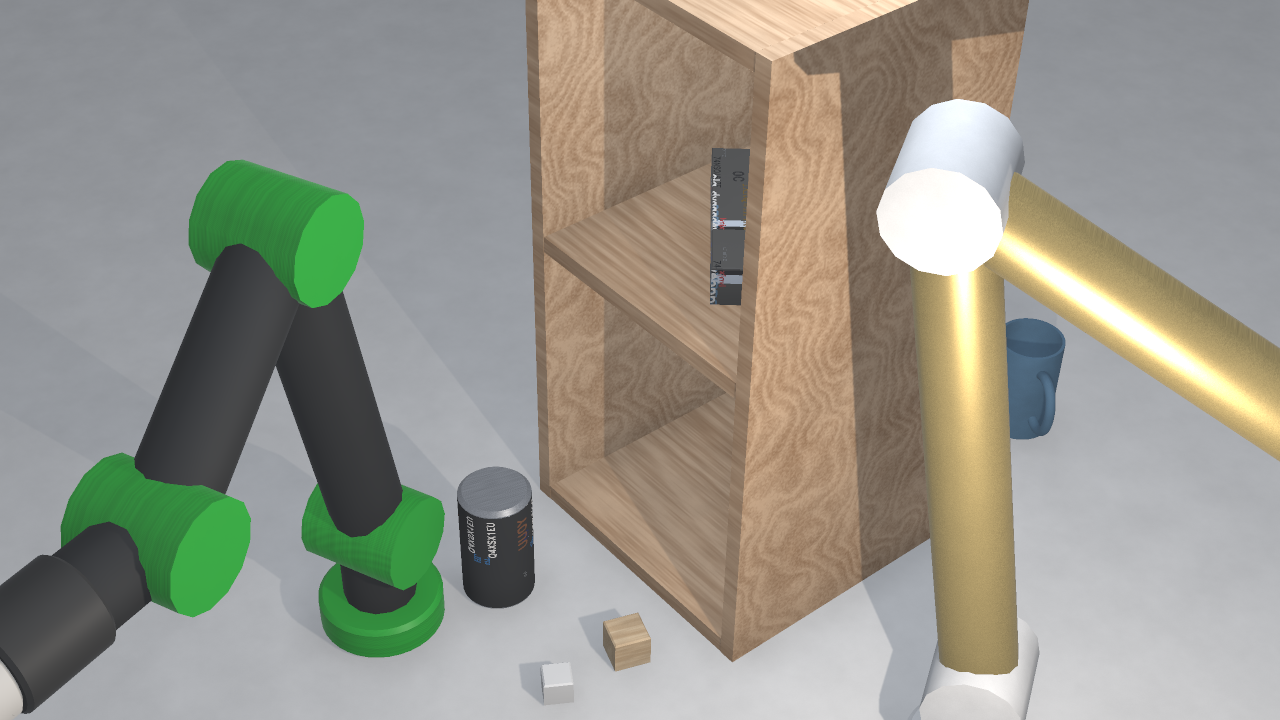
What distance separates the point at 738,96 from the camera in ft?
5.415

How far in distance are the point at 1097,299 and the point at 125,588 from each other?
2.144ft

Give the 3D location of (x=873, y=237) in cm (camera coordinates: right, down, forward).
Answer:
(18.2, -9.5, 141.7)

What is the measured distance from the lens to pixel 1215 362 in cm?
117.9

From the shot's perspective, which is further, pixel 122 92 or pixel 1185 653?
pixel 122 92

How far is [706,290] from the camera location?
1.521m

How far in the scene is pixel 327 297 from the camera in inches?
51.54

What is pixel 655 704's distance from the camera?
157.5 cm

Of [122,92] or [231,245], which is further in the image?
[122,92]

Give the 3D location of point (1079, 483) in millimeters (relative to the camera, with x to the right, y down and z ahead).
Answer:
(434, 122, 1800)

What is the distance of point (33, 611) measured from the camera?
113.2 centimetres

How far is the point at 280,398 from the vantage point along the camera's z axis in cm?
188.5

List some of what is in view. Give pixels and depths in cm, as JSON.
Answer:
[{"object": "cube", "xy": [626, 642], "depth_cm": 158.6}]

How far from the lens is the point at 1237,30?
251.7cm

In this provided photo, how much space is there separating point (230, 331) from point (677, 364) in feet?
2.082

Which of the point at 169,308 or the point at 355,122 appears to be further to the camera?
the point at 355,122

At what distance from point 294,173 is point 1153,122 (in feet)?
3.556

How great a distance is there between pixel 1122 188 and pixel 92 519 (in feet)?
4.651
